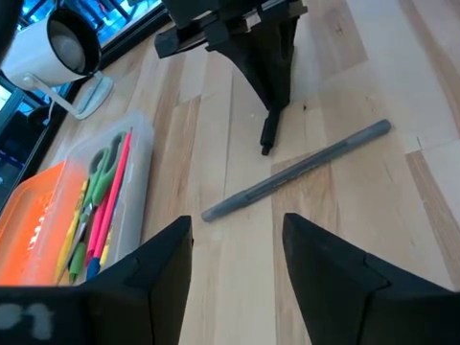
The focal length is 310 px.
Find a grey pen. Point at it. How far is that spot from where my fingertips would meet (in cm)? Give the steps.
Where the fingertips would meet: pixel (241, 230), depth ~ 11.0 cm
Grey pen: pixel (296, 171), depth ~ 23.0 cm
Forward = object depth - fingertip depth = 23.0 - 11.0 = 12.0 cm
Right of the fingertips ~ 5.2 cm
Down from the fingertips ~ -2.3 cm
Total distance = sqrt(forward**2 + right**2 + down**2) = sqrt(12.0**2 + 5.2**2 + (-2.3)**2) = 13.3 cm
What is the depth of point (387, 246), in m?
0.17
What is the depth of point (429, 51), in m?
0.22
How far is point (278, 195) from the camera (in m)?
0.23
